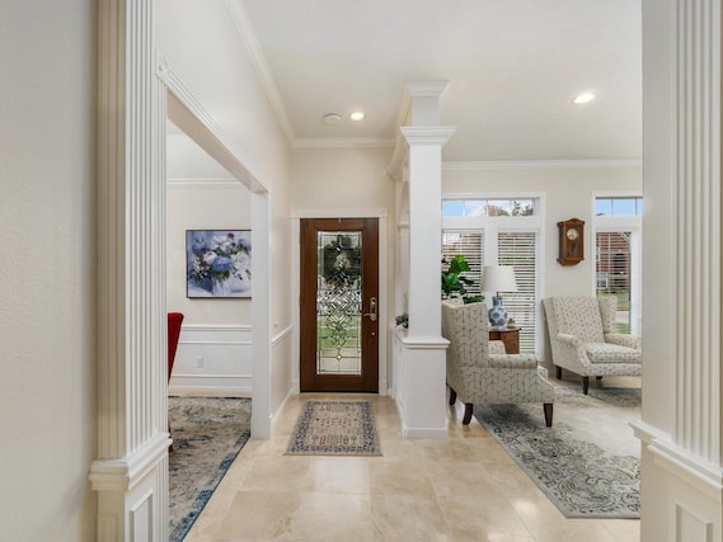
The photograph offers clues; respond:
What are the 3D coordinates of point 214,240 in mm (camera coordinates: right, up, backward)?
(-1753, 361, -4253)

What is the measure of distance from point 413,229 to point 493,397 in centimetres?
162

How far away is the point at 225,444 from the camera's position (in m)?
2.84

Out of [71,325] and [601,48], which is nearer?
[71,325]

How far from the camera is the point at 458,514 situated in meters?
2.06

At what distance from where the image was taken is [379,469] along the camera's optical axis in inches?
98.7

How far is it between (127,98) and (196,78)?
69cm

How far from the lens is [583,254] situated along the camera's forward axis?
487 centimetres

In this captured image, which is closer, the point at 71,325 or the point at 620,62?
the point at 71,325

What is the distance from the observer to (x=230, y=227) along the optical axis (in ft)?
14.0

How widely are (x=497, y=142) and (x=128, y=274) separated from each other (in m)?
4.23

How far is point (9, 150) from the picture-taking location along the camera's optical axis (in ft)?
2.43

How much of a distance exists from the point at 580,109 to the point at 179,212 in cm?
437

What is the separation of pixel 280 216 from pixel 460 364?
2187 mm

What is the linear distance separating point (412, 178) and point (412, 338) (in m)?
1.32

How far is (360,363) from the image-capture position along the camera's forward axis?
165 inches

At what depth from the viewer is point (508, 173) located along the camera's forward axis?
4.91 m

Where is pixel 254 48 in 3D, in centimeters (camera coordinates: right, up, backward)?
(-72, 149, -242)

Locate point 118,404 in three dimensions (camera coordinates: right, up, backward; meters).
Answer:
(-0.69, -0.38, -1.00)

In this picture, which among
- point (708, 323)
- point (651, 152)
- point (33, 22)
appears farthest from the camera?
point (651, 152)

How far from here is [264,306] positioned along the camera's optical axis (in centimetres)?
297

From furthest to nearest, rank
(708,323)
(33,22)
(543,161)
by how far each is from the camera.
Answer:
(543,161), (708,323), (33,22)

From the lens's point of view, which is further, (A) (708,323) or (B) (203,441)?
(B) (203,441)
